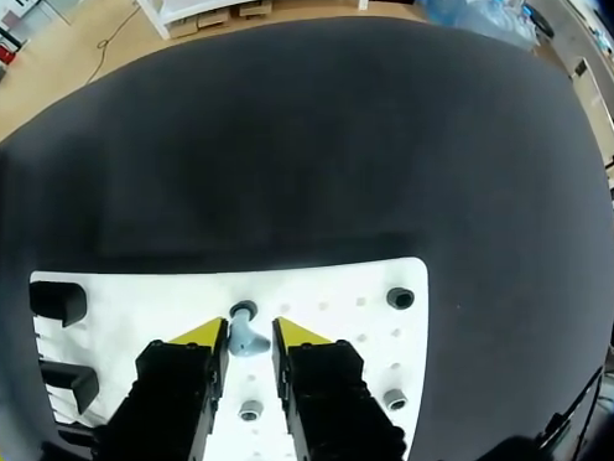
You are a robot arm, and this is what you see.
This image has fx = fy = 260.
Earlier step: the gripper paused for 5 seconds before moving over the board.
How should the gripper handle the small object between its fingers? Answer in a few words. Grip it gently and keep it steady.
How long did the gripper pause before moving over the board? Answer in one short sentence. The gripper paused for 5 seconds.
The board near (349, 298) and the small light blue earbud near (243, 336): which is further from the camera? board
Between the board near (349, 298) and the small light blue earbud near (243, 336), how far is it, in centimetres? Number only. 6.0
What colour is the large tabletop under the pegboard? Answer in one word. Black
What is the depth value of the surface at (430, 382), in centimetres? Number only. 13.0
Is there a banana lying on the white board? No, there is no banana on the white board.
